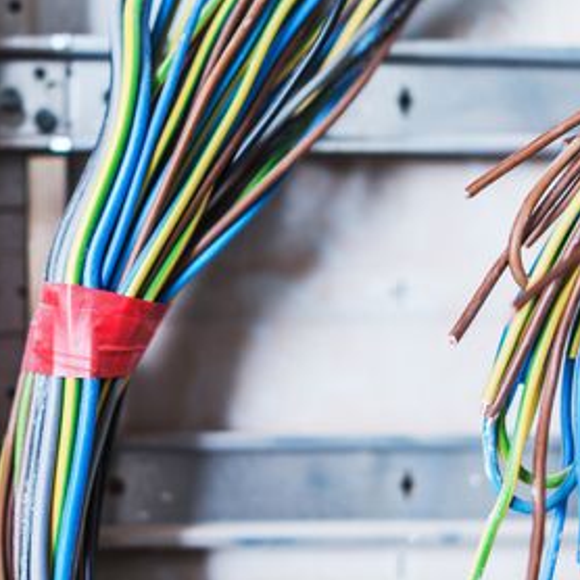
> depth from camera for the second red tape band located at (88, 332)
0.337 m
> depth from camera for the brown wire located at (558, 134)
0.312 m
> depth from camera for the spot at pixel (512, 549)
0.409 m
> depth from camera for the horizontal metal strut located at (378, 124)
0.402 m
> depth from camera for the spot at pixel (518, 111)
0.404 m
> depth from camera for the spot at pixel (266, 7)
0.355 m
